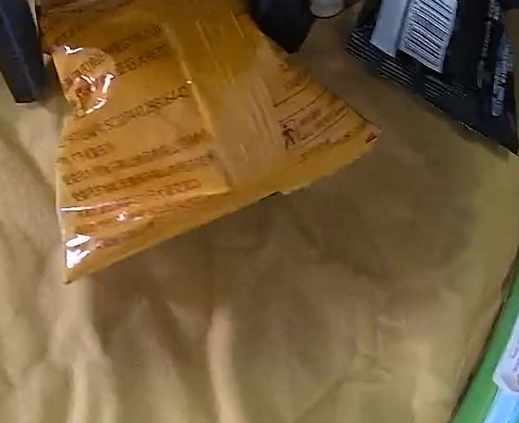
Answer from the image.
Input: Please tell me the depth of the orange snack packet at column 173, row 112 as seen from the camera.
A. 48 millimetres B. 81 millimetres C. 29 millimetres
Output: B.
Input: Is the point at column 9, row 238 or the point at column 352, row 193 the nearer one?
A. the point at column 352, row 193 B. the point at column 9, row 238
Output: B.
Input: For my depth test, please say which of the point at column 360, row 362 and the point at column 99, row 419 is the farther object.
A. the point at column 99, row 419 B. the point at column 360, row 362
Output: B.
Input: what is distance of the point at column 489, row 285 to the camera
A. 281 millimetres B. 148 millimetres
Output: B.
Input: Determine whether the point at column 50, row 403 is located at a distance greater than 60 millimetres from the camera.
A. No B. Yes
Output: B.
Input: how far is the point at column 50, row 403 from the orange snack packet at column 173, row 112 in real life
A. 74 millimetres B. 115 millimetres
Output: A.
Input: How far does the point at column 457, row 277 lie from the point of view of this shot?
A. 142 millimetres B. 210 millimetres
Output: A.
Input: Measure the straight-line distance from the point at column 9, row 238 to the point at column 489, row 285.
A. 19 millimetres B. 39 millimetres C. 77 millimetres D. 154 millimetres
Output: D.
